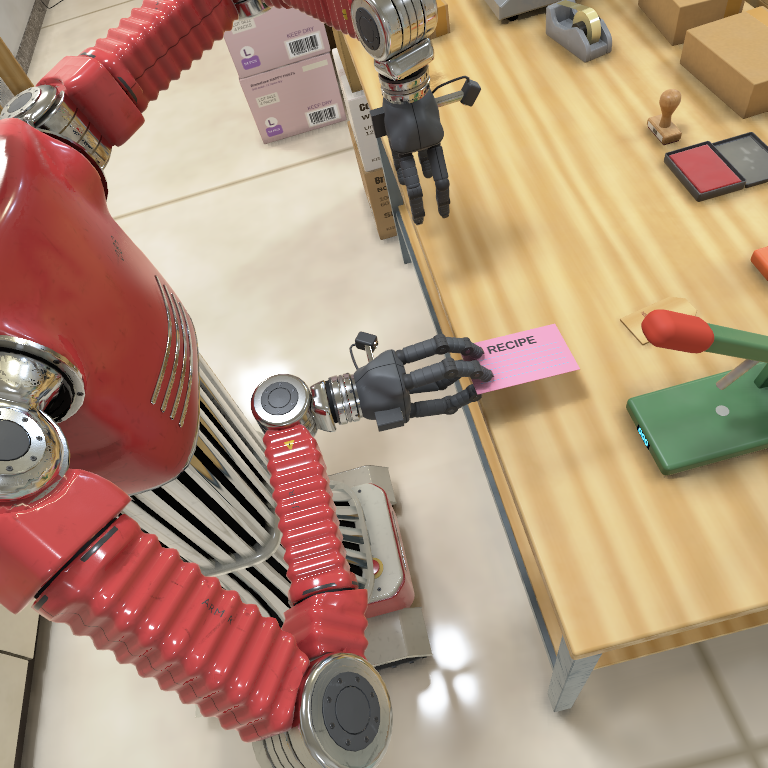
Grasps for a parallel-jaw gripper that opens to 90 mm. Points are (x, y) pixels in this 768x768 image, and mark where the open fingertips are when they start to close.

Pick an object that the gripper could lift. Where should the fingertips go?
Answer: [[652, 113], [682, 104]]

